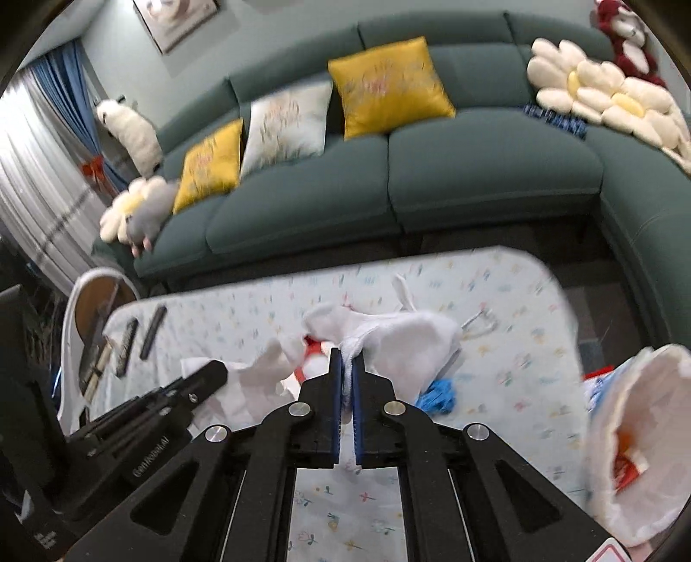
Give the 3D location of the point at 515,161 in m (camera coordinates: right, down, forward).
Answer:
(0.457, -0.351, 0.562)

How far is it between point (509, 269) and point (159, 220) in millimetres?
1439

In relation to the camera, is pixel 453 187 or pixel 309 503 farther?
pixel 453 187

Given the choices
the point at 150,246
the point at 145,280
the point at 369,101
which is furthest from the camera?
the point at 145,280

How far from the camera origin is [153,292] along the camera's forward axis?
1.384 m

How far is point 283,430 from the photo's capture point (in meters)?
0.071

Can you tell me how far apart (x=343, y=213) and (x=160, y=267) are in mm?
941

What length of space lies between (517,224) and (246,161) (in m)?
1.164

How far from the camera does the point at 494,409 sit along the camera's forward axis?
234mm

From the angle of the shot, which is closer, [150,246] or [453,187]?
[453,187]

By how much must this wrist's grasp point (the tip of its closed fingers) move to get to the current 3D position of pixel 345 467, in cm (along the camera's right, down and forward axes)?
(-0.3, 15.9, 12.2)

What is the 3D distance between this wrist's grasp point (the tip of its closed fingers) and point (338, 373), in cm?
2.5

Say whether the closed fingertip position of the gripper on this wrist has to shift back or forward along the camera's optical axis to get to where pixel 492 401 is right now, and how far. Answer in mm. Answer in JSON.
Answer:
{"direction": "forward", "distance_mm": 111}

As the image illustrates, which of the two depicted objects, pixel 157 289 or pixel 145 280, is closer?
pixel 145 280

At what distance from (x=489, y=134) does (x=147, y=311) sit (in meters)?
1.138

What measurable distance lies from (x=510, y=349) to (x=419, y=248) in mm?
707

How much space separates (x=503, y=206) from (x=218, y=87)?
1.491m

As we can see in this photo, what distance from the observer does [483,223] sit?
2.375 feet

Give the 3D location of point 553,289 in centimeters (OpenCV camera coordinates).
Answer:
(28.0, -0.2, 28.5)

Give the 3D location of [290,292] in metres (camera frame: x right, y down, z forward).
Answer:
(-0.097, 0.002, 0.451)

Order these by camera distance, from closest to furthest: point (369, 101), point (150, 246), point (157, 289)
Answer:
point (369, 101)
point (150, 246)
point (157, 289)

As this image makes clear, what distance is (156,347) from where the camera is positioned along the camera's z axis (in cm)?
49.4

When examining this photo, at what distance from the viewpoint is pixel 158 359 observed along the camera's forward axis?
1.531 feet

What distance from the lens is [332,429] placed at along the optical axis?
0.076 m

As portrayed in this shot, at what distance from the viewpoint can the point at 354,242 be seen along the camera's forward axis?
0.861 meters

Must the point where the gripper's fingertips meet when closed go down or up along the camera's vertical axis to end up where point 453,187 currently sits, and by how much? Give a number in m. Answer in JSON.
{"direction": "up", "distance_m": 0.310}

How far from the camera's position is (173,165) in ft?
4.210
